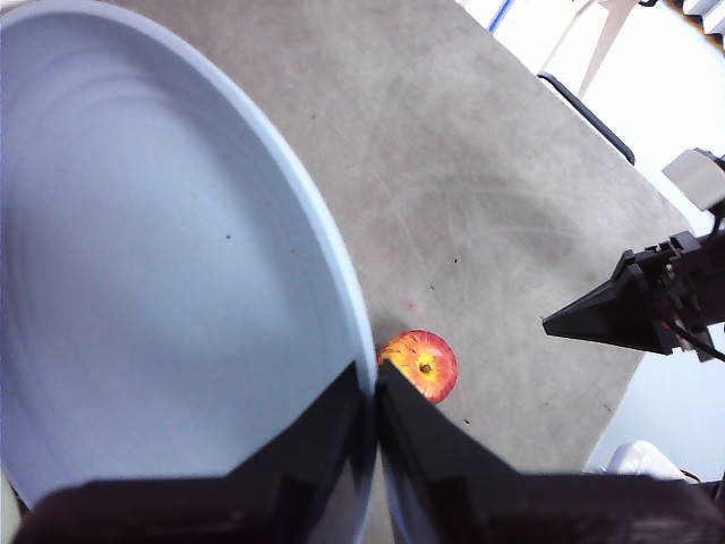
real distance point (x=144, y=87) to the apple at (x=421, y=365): 36.5 centimetres
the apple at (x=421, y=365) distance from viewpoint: 46.6 centimetres
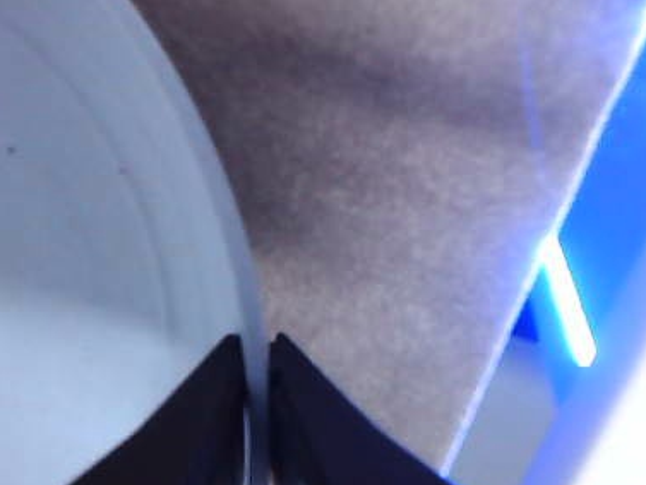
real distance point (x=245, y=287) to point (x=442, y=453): 8.1 centimetres
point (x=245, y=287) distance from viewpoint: 12.4 centimetres
